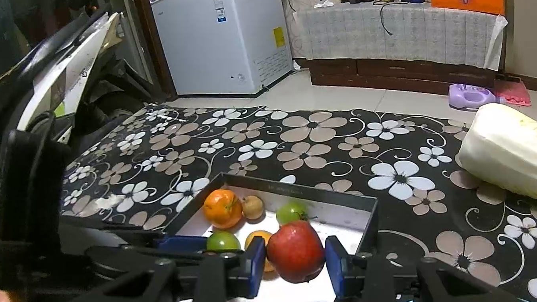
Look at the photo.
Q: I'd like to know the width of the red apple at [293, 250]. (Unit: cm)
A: 2.5 centimetres
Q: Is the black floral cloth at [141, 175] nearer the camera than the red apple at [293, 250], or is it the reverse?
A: the red apple
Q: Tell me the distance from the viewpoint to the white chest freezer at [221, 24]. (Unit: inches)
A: 64.9 inches
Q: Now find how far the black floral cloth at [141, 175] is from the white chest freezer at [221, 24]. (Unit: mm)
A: 1539 millimetres
